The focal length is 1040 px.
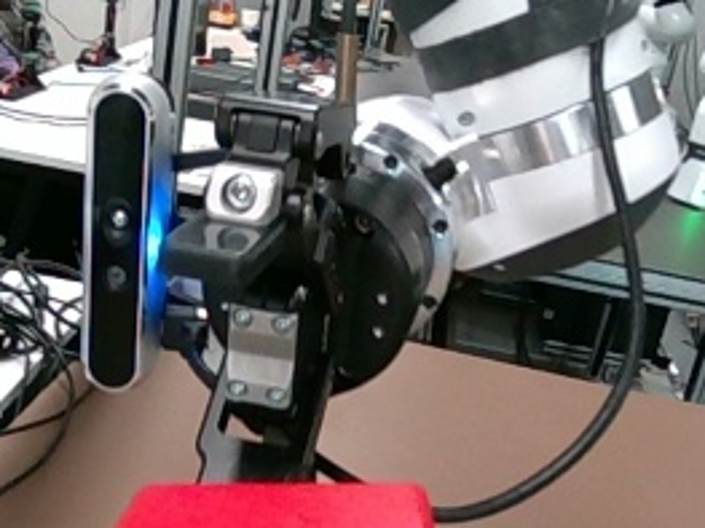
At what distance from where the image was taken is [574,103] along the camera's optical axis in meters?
0.458

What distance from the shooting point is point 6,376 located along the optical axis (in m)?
1.183

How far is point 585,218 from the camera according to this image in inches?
18.31

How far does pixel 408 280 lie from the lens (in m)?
0.433

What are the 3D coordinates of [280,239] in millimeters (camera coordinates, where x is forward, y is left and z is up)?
(402, 28, 9)

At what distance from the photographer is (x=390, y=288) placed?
435mm

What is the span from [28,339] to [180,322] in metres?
0.902

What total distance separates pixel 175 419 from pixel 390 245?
2.577 feet

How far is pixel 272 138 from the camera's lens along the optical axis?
413 mm

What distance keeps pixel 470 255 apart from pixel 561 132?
2.73 inches

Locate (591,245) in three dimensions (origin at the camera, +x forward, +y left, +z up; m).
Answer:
(0.471, -0.107, 0.008)

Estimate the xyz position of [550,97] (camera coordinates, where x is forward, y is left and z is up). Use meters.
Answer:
(0.460, -0.086, 0.072)

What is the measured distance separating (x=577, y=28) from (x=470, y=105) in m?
0.056

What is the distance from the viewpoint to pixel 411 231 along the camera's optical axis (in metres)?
0.437

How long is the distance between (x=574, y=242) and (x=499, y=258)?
0.113 ft

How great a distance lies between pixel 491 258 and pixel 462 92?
0.076m

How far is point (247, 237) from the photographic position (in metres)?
0.396

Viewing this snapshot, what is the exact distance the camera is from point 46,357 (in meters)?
1.244
